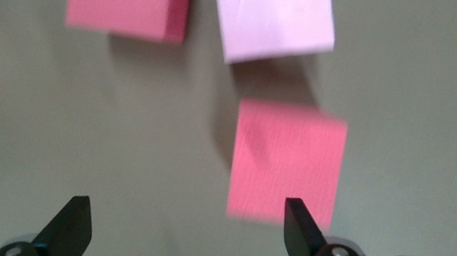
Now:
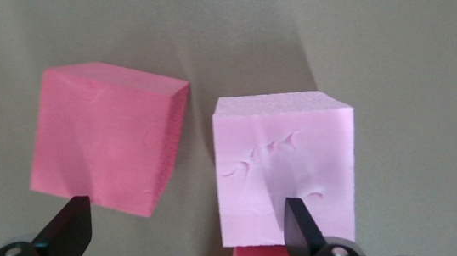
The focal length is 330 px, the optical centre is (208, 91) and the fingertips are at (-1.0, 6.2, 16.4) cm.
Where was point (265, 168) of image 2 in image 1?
out of view
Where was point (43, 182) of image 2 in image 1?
[78, 14]
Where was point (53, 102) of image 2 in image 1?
out of view
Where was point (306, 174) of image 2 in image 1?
out of view
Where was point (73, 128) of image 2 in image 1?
out of view
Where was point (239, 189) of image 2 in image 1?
[236, 7]
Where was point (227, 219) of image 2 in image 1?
[228, 34]
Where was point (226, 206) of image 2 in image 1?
[227, 23]
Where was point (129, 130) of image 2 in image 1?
out of view
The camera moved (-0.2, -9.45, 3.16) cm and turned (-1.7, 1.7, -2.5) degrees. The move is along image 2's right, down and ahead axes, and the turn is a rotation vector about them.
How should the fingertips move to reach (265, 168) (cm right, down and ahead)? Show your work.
In image 1: out of view, so can't triangulate
Estimated depth ~ 14.5 cm
Right of the camera = (x - centre x) * depth / focal length = (265 - 208) * 14.5 / 330 = 2.5 cm
Down from the camera = (y - centre y) * depth / focal length = (168 - 91) * 14.5 / 330 = 3.4 cm
Offset = (right, down, depth) - fingertips = (2.5, 3.4, 14.5) - (-1.0, 6.2, 16.4) = (3.5, -2.8, -1.9) cm
Between the fingers? no
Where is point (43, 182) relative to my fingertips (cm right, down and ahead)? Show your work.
In image 1: (78, 14)
Lens distortion: small
Without the rotation = (78, 14) rotated by (1.7, -1.7, 2.5) degrees = (69, -3)
Parallax in y = -3 - 182 = -185 px
Pixels from centre = -3 - 91 = -94 px
Depth = (focal length * move down - pixels from centre * move ahead) / parallax = (330 * (-9.45) - (-94) * 3.16) / (-185) = (-3118.5 - (-297.04)) / (-185) = -2821.46 / (-185) = 15.3 cm
Right of the camera = (x - centre x) * depth / focal length = (43 - 208) * 15.3 / 330 = -7.7 cm
Down from the camera = (y - centre y) * depth / focal length = (182 - 91) * 15.3 / 330 = 4.2 cm
Offset = (right, down, depth) - fingertips = (-7.7, 4.2, 15.3) - (-1.0, 6.2, 16.4) = (-6.7, -2.0, -1.1) cm
Between the fingers? no
